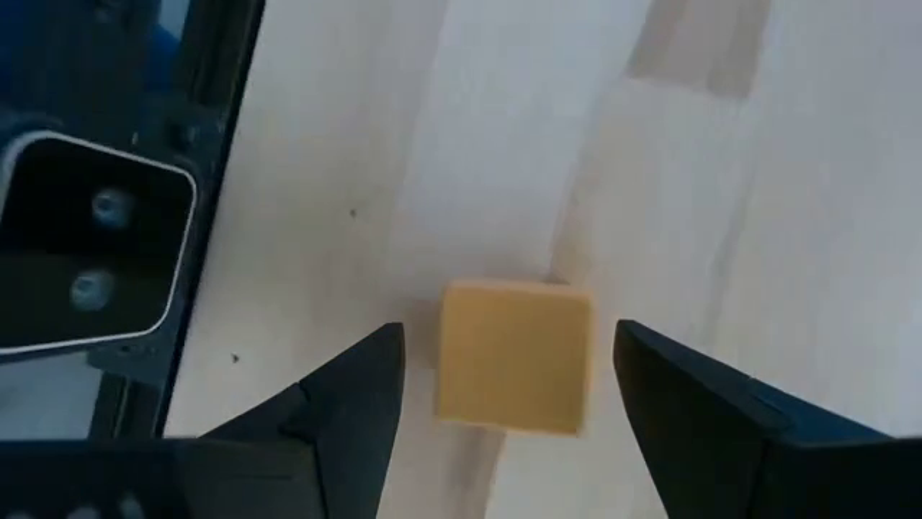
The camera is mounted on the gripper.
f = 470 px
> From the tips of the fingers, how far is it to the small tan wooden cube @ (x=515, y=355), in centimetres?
around 1.5 cm
